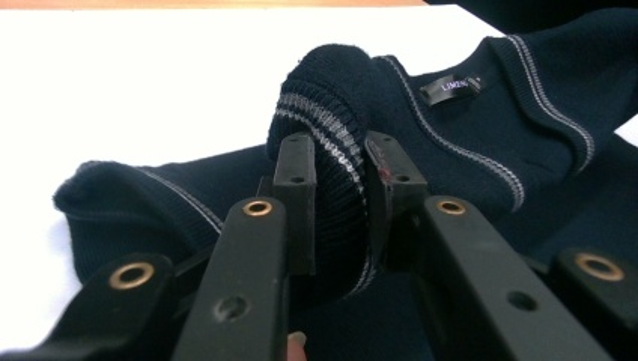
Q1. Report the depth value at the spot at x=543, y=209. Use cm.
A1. Somewhere near 23.3 centimeters.

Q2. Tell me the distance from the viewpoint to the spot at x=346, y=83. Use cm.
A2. About 13.4 centimeters from the camera.

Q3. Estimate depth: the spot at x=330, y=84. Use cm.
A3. 12.5 centimeters.

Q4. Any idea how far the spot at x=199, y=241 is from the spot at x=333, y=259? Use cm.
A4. Around 6.0 centimeters, point to point.

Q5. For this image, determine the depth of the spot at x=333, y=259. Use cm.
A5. Around 11.1 centimeters.

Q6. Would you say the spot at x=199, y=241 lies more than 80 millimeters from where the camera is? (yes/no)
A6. Yes.

